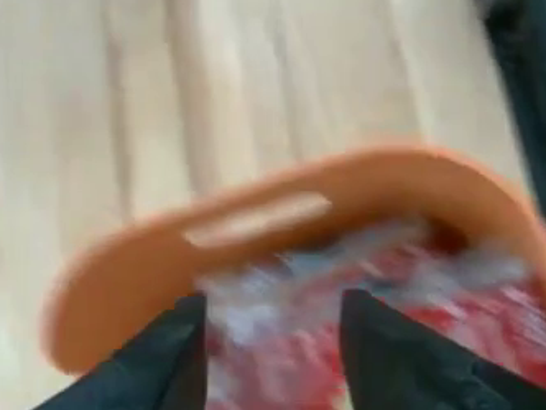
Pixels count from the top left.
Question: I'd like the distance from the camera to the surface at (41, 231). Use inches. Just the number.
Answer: 13.8

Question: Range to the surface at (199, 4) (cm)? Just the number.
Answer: 35.3

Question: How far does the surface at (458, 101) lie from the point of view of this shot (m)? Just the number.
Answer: 0.297

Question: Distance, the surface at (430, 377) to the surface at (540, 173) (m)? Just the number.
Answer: 0.241

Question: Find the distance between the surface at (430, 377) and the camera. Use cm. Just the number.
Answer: 7.1

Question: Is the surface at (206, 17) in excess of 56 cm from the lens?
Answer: No.

